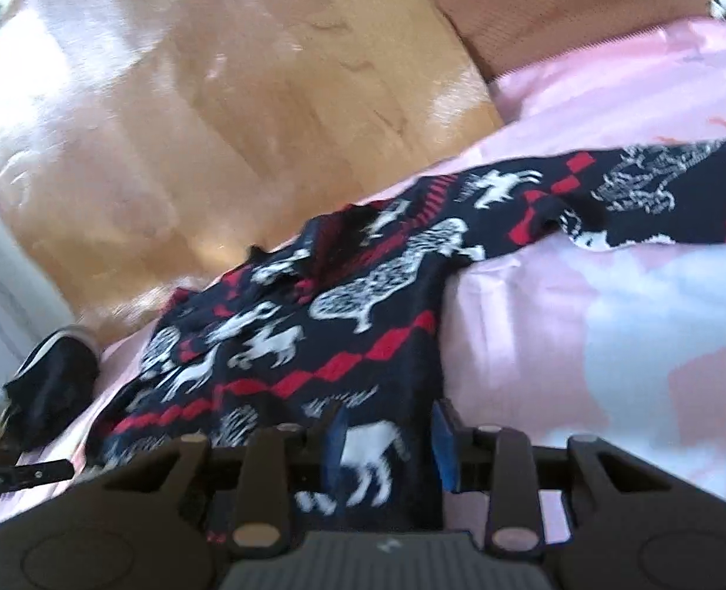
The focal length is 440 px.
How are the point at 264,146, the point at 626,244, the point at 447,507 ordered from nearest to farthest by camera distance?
the point at 447,507
the point at 626,244
the point at 264,146

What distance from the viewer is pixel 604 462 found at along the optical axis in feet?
0.244

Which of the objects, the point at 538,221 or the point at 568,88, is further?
the point at 568,88

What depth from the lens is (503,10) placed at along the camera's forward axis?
1.089 ft

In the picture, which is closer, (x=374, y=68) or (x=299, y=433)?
(x=299, y=433)

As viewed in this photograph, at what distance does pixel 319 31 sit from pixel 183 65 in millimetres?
161

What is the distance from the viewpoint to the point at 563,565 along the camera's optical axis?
0.150 feet

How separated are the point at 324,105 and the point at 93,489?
1.366ft

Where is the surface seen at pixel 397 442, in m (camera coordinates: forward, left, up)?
(0.167, -0.013, -0.059)

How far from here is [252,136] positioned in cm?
44.2

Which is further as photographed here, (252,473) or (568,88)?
(568,88)

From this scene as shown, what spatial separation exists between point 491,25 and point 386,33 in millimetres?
100

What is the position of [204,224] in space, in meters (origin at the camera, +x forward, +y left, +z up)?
(0.510, 0.195, 0.088)

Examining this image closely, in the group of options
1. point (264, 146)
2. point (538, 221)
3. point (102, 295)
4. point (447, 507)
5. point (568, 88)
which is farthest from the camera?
point (102, 295)

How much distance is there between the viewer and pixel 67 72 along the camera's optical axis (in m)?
0.423

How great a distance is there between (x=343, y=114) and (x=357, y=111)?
0.014 metres

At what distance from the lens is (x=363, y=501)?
0.502 feet

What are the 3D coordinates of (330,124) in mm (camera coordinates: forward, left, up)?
(421, 36, 173)

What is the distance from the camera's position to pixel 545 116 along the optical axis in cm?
36.4

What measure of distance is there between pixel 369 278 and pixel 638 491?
0.795 feet

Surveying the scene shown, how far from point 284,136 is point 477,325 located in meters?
0.324

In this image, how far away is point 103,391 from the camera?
19.29 inches

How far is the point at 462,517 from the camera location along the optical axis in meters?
0.132
